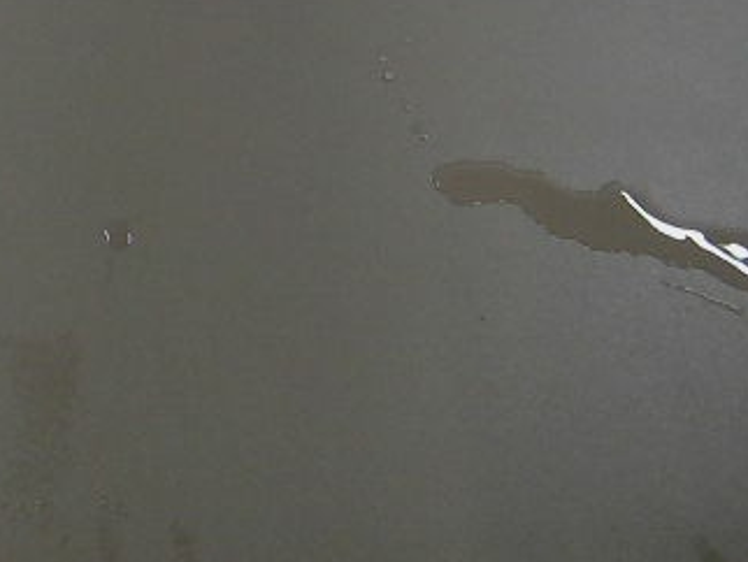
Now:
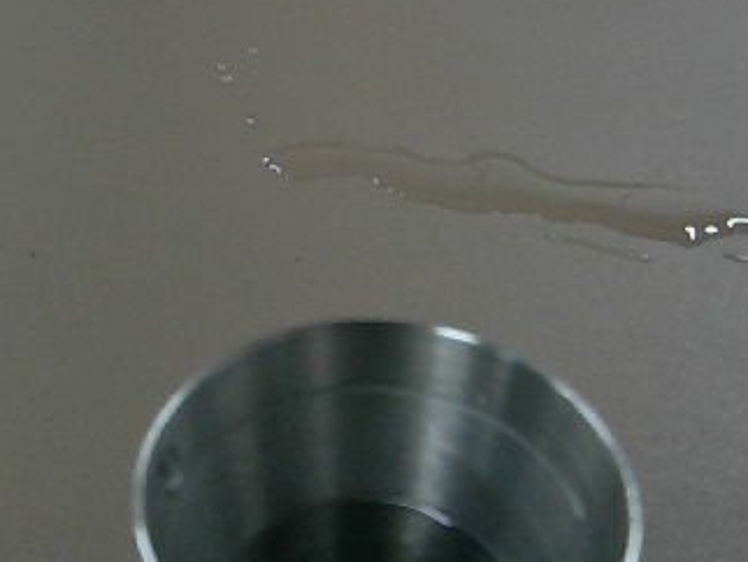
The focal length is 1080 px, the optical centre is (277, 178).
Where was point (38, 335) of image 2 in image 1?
[272, 358]
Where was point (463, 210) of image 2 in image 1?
[596, 245]
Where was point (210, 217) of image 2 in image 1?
[392, 239]
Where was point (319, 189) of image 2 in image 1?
[479, 214]
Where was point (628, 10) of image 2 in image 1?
[735, 11]
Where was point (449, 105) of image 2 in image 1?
[582, 122]
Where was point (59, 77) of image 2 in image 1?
[241, 61]
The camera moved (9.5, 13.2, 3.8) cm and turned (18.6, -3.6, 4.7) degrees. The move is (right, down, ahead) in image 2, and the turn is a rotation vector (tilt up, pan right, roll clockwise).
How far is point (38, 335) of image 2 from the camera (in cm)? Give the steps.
Match in image 1: (272, 358)
Lens distortion: small
Corrected for the turn = (272, 358) rotated by (-18.6, 3.6, -4.7) degrees = (376, 751)
Parallax in y = 751 - 335 = 416 px
Pixels from centre = 751 - 178 = 573 px
Depth = (focal length * move down - pixels from centre * move ahead) / parallax = (1080 * 13.2 - 573 * 3.8) / 416 = (14256 - 2177.4) / 416 = 12078.6 / 416 = 29.0 cm
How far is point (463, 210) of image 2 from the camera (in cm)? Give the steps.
Match in image 1: (596, 245)
Lens distortion: small
Corrected for the turn = (596, 245) rotated by (-18.6, 3.6, -4.7) degrees = (719, 590)
Parallax in y = 590 - 210 = 380 px
Pixels from centre = 590 - 178 = 412 px
Depth = (focal length * move down - pixels from centre * move ahead) / parallax = (1080 * 13.2 - 412 * 3.8) / 380 = (14256 - 1565.6) / 380 = 12690.4 / 380 = 33.4 cm
